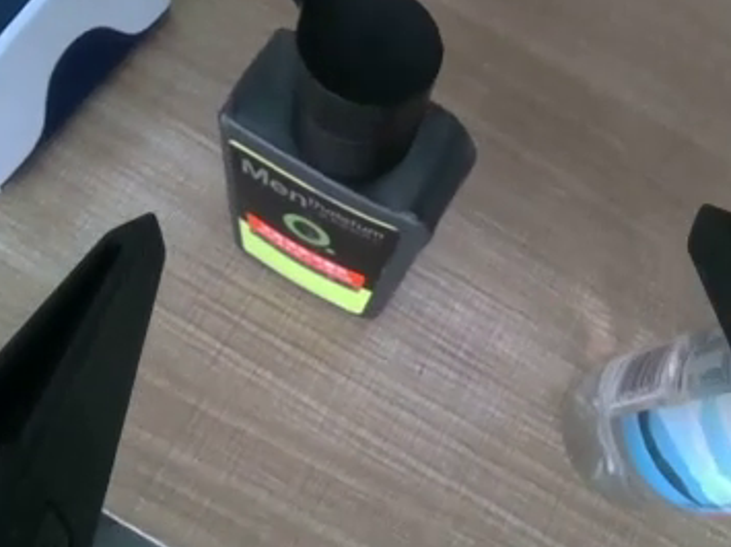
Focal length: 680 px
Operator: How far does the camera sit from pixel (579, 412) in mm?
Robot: 246
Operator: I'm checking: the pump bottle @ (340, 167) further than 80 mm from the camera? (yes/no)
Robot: yes
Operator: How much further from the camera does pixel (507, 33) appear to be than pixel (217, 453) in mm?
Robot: 72
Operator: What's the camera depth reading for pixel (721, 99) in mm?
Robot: 316
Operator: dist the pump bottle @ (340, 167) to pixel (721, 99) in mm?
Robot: 241
